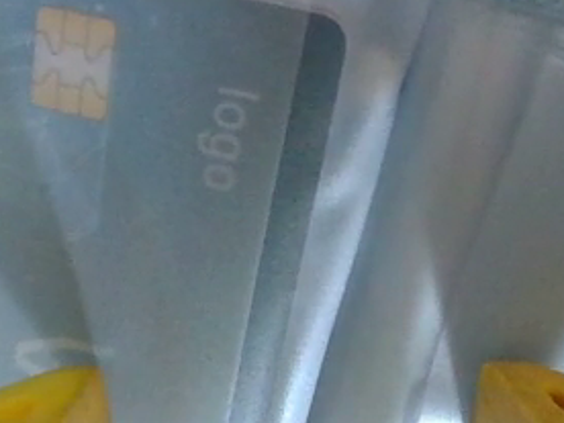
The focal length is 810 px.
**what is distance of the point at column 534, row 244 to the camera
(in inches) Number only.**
3.4

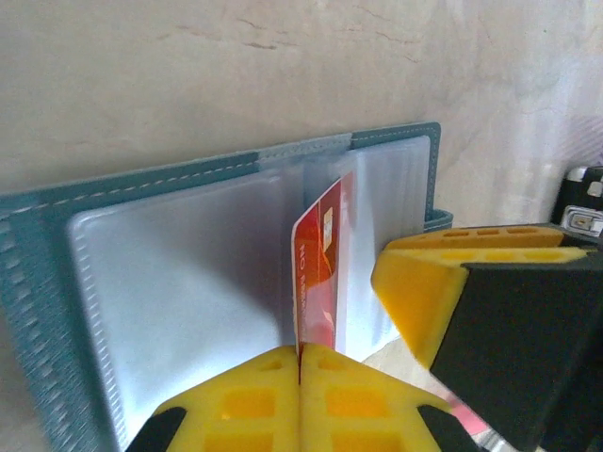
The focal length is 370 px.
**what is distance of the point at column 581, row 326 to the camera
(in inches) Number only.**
3.6

